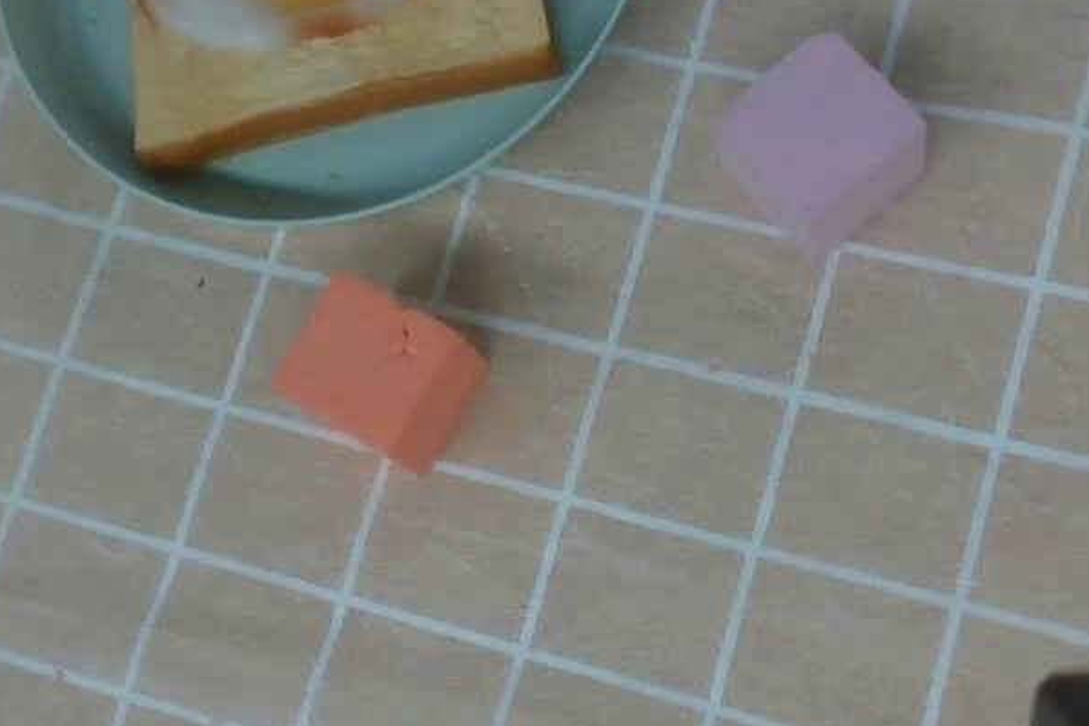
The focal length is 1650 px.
If an object sitting exactly at the photo's centre swapped places with the pink cube at (822, 131), which way would the pink cube at (822, 131) move, left or right?
[a] right
[b] left
b

Seen from the camera, which direction should I sweep my arm to get from the pink cube at (822, 131) over to the orange-red cube at (385, 373): left or right?
[a] left
[b] right
a

If one sentence says the plate at (345, 173) is not left of centre and another says the plate at (345, 173) is not right of centre, which sentence is wrong, the first or the second?
[a] the first
[b] the second
a

